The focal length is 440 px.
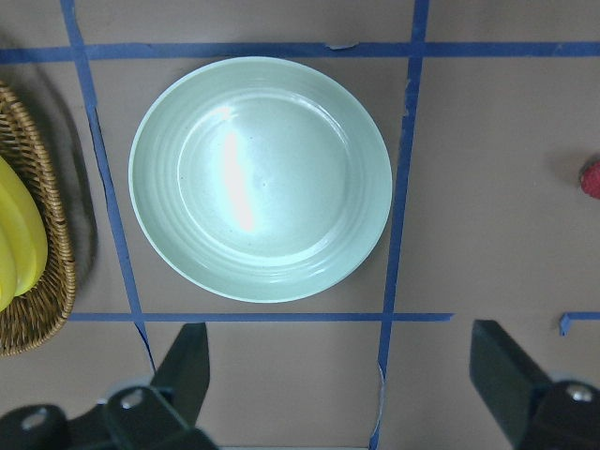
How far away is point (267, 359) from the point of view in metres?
0.437

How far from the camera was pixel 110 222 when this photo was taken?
36.7 cm

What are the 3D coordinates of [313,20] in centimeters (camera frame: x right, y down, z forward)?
(0.4, -13.8, 29.6)

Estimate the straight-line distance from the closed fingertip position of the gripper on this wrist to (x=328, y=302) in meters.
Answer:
0.248

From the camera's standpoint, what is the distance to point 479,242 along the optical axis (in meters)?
0.375

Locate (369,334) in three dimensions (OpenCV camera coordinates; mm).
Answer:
(60, 106, 422)

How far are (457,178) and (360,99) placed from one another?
3.97 inches

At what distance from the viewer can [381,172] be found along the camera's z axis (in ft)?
1.066

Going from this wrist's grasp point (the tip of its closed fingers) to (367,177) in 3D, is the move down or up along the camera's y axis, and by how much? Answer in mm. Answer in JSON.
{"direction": "up", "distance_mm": 74}

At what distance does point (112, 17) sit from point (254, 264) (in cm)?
21.0

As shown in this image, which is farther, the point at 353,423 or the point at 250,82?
the point at 353,423

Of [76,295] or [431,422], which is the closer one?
[76,295]

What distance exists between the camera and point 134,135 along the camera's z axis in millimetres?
332

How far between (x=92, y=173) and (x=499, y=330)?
32.1 cm

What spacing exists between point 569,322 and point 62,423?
0.440 metres

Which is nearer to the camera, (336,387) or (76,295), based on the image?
(76,295)

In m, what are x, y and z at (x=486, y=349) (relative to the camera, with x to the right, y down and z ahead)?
(0.054, 0.038, 0.132)

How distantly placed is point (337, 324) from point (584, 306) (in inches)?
9.08

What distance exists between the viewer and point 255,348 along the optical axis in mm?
431

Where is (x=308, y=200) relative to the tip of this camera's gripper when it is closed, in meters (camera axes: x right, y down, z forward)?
(-0.010, -0.058, 0.191)

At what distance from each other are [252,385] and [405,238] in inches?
8.84

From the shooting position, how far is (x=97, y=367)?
0.444m

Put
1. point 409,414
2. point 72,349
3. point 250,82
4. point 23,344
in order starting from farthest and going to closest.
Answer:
point 409,414 → point 72,349 → point 23,344 → point 250,82

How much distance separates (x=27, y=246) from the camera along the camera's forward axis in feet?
1.079

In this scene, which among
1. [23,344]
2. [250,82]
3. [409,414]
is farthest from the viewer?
[409,414]

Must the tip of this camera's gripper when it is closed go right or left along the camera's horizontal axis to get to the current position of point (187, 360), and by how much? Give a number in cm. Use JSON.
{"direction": "left", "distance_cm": 4.4}

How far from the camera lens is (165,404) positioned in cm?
10.0
